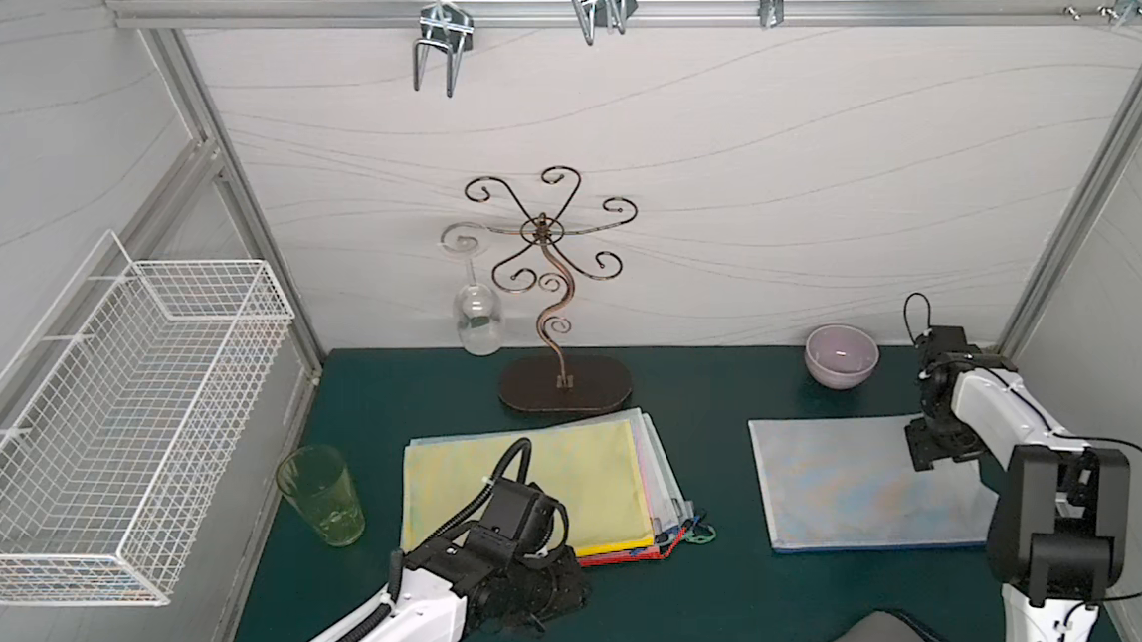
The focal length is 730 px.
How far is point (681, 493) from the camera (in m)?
1.063
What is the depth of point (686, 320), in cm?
120.8
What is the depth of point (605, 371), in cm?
119.2
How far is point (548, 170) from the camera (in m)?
1.005
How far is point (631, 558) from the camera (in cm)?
98.8
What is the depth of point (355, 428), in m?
1.143
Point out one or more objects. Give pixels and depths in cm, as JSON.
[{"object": "green drinking glass", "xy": [315, 483], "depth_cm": 96.1}, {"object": "purple bowl", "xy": [839, 356], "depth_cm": 120.3}, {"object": "bronze scroll stand", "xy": [535, 387], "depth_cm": 117.3}, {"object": "hanging wine glass", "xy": [477, 307], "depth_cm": 97.0}]
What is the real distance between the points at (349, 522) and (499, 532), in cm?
40.5
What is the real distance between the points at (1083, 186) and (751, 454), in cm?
60.1
